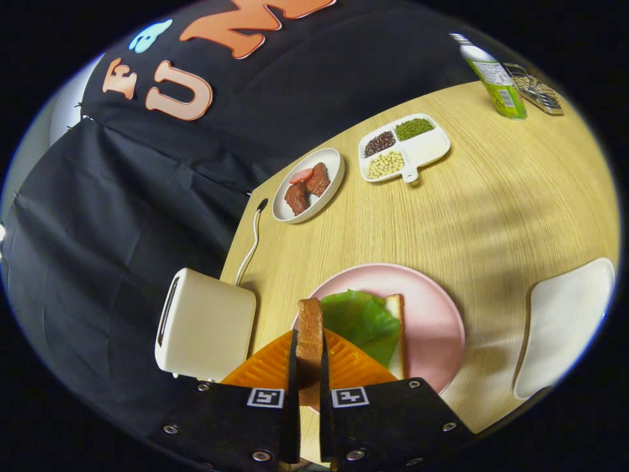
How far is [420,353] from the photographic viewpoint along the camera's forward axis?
146 millimetres

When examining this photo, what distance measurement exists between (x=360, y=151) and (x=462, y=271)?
0.306 m

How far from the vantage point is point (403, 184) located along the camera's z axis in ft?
0.927

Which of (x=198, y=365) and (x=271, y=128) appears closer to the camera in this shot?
(x=198, y=365)

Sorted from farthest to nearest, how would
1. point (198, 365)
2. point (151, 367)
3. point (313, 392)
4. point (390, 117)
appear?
point (151, 367), point (390, 117), point (198, 365), point (313, 392)

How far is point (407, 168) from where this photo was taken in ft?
0.874

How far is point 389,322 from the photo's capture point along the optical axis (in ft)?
0.557

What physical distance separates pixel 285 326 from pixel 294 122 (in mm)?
668

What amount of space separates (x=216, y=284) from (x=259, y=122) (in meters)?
0.630

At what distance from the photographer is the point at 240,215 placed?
104.5 centimetres

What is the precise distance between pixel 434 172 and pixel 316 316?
256 mm

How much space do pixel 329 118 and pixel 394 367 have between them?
0.689 m

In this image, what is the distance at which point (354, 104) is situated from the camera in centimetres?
49.0

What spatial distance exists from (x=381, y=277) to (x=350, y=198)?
7.43 inches

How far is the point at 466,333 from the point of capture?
135 millimetres

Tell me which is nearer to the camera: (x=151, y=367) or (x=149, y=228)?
(x=151, y=367)

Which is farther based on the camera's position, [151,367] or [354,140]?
[151,367]

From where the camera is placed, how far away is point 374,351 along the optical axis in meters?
0.157

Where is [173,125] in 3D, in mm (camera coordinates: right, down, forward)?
(-609, -565, 666)

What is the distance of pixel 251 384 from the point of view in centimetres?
7.1

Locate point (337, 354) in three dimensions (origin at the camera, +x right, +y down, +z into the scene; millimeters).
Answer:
(14, 76, 103)

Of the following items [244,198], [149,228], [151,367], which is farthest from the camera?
[244,198]

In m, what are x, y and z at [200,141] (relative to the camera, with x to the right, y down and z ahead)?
(-0.511, -0.495, 0.786)
